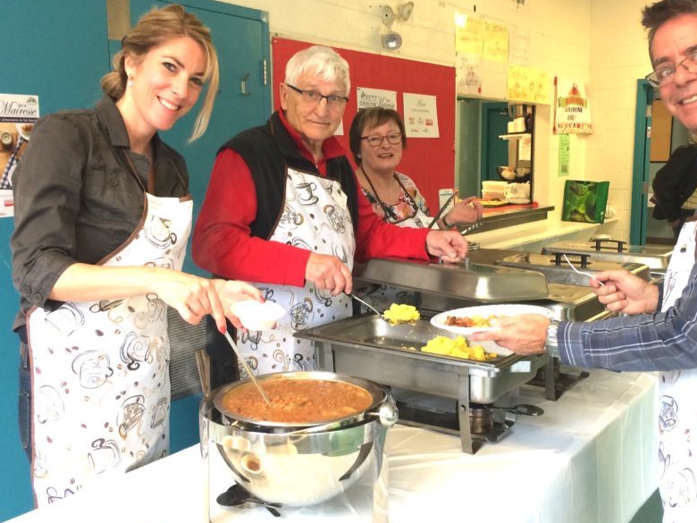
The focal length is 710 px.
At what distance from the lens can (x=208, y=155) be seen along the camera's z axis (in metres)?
2.90

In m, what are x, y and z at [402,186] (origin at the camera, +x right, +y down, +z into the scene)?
(0.23, -0.32, 3.00)

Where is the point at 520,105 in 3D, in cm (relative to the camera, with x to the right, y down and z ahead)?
(140, -127, 571)

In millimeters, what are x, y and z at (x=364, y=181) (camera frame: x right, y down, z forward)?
(63, -318, 2802)

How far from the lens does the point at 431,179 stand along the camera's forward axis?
14.2ft

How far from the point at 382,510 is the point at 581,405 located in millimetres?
869

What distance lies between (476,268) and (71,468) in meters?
1.18

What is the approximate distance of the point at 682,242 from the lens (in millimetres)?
1454

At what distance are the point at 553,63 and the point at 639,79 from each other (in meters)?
0.95

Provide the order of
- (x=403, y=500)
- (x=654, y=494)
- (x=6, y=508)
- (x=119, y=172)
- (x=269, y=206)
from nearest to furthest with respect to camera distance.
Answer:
(x=403, y=500)
(x=119, y=172)
(x=269, y=206)
(x=6, y=508)
(x=654, y=494)

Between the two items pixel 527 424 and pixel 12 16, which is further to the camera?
pixel 12 16

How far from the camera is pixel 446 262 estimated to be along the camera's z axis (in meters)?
2.30

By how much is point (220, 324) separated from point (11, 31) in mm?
1555

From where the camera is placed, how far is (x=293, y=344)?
2.05 metres

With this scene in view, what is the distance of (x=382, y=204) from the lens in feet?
9.17

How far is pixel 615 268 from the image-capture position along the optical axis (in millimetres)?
2411

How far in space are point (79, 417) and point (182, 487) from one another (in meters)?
0.33

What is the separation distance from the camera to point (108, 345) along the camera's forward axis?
1.59 meters

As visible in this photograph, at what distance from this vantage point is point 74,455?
159 centimetres

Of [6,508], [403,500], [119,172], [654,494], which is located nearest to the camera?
[403,500]

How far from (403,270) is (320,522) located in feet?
3.05

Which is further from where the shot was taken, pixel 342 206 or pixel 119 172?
pixel 342 206
